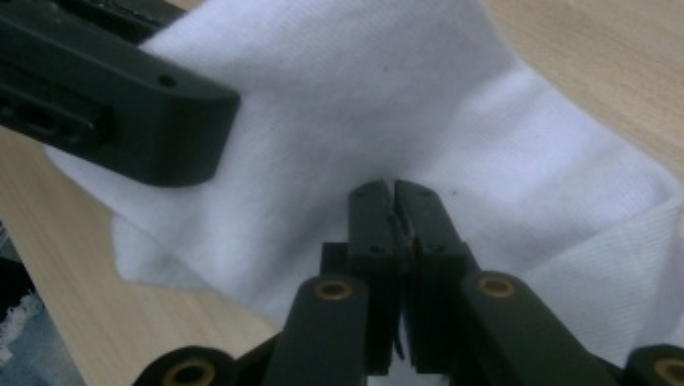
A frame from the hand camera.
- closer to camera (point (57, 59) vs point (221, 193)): Point (57, 59).
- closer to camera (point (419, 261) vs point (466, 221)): Point (419, 261).
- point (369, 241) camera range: 3.0 inches.
